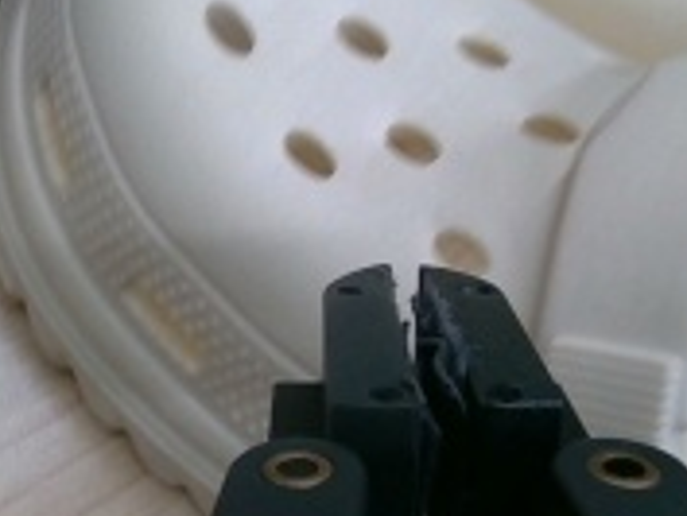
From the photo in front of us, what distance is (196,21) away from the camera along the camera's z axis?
5.27 inches

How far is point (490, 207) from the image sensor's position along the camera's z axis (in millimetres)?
124

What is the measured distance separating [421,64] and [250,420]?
0.07 meters

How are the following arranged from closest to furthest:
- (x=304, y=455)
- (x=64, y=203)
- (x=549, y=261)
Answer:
1. (x=304, y=455)
2. (x=549, y=261)
3. (x=64, y=203)

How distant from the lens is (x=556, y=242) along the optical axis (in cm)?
11.7

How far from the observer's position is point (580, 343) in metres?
0.11

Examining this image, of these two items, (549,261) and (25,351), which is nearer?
(549,261)

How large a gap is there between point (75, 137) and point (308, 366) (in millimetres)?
56

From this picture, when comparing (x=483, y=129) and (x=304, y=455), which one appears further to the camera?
(x=483, y=129)

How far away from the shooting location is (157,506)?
0.522 ft

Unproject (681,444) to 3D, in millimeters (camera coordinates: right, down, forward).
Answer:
(41, 23, 101)

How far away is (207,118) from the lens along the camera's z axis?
0.424ft

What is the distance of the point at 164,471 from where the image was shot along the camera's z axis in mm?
155

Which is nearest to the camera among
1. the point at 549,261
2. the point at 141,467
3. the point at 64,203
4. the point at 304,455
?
the point at 304,455

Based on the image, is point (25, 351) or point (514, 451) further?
point (25, 351)

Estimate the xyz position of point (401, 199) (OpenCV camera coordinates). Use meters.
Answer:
(0.008, -0.008, 0.124)

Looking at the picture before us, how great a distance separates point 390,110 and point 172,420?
6.4cm

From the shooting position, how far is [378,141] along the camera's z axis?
134mm

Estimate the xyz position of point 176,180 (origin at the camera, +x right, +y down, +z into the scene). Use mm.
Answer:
(-25, -12, 128)

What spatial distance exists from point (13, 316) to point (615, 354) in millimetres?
115

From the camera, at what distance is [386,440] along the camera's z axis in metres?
0.08

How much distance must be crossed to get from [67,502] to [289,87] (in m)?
0.09
